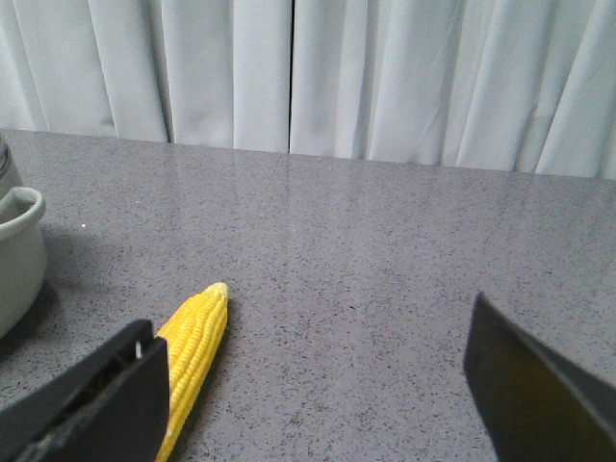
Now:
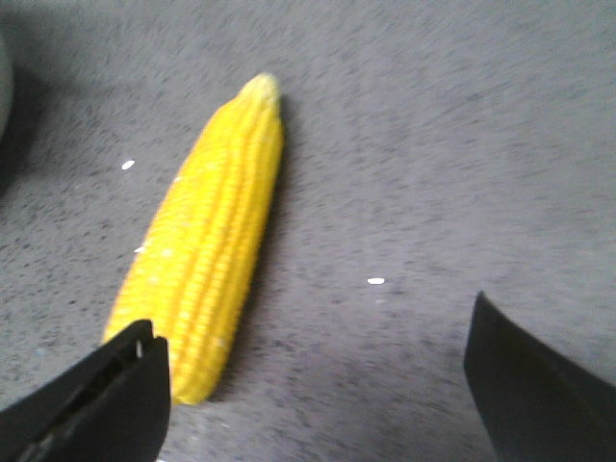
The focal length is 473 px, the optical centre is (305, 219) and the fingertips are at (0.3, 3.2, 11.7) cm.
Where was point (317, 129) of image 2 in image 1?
[250, 320]
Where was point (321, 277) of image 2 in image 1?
[243, 412]
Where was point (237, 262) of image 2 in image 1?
[189, 385]
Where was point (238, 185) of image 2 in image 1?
[197, 339]
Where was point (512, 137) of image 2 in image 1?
[373, 331]
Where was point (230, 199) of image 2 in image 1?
[191, 346]
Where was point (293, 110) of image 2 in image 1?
[236, 308]
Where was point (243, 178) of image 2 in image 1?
[201, 335]
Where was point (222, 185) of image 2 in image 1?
[188, 337]
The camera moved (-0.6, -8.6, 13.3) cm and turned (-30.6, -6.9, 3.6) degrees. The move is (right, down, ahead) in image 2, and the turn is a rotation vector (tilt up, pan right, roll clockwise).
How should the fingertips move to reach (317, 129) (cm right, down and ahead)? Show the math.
In image 1: (250, 320)
Lens distortion: small
Without the rotation = (250, 320) rotated by (30.6, 6.9, -3.6) degrees = (306, 62)
Disparity in y = 62 - 129 = -67 px
Pixels from centre = 62 - 219 = -157 px
Depth = (focal length * move down - pixels from centre * move ahead) / disparity = (473 * (-8.6) - (-157) * 13.3) / (-67) = (-4067.8 - (-2088.1)) / (-67) = -1979.7 / (-67) = 29.5 cm
Right of the camera = (x - centre x) * depth / focal length = (317 - 305) * 29.5 / 473 = 0.7 cm
Down from the camera = (y - centre y) * depth / focal length = (129 - 219) * 29.5 / 473 = -5.6 cm
Offset = (right, down, depth) - fingertips = (0.7, -5.6, 29.5) - (0.3, 3.2, 11.7) = (0.4, -8.8, 17.8) cm
Would the fingertips close on that exact spot? no
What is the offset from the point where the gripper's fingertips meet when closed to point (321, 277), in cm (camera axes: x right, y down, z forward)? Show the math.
In image 1: (243, 412)
Lens distortion: small
Without the rotation = (243, 412) rotated by (30.6, 6.9, -3.6) degrees = (307, 150)
Disparity in y = 150 - 277 = -127 px
Pixels from centre = 150 - 219 = -69 px
Depth = (focal length * move down - pixels from centre * move ahead) / disparity = (473 * (-8.6) - (-69) * 13.3) / (-127) = (-4067.8 - (-917.7)) / (-127) = -3150.1 / (-127) = 24.8 cm
Right of the camera = (x - centre x) * depth / focal length = (321 - 305) * 24.8 / 473 = 0.8 cm
Down from the camera = (y - centre y) * depth / focal length = (277 - 219) * 24.8 / 473 = 3.0 cm
Offset = (right, down, depth) - fingertips = (0.8, 3.0, 24.8) - (0.3, 3.2, 11.7) = (0.5, -0.2, 13.1) cm
Would the fingertips close on that exact spot? no
